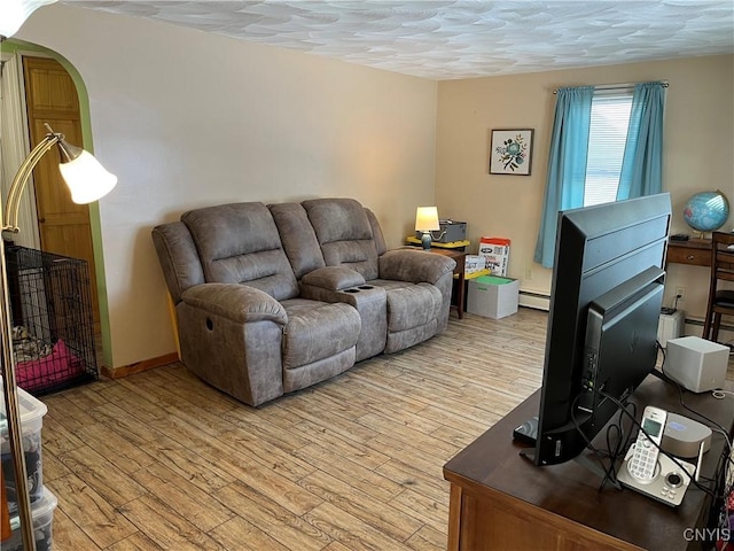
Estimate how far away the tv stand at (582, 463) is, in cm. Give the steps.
Edge pixels: (520, 452), (621, 486)
Real size across the view ≈ 24.5 cm
Size in pixels = √((621 - 520)² + (486 - 452)²) = 107 px
Focal length ≈ 550 px
Depth = focal length · real size / size in pixels = 550 · 24.5 / 107 = 125.9 cm
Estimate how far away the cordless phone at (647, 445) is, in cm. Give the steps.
Edge pixels: (653, 406), (639, 483)
Real size across the view ≈ 16.8 cm
Size in pixels = √((653 - 639)² + (483 - 406)²) = 78 px
Depth = focal length · real size / size in pixels = 550 · 16.8 / 78 = 118.5 cm
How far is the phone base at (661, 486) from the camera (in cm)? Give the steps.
Edge pixels: (623, 460), (688, 488)
Real size across the view ≈ 14.9 cm
Size in pixels = √((688 - 623)² + (488 - 460)²) = 71 px
Depth = focal length · real size / size in pixels = 550 · 14.9 / 71 = 115.4 cm
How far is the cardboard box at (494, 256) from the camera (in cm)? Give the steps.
Edge pixels: (494, 236), (494, 275)
Real size across the view ≈ 38.6 cm
Size in pixels = 275 - 236 = 39 px
Depth = focal length · real size / size in pixels = 550 · 38.6 / 39 = 544.4 cm
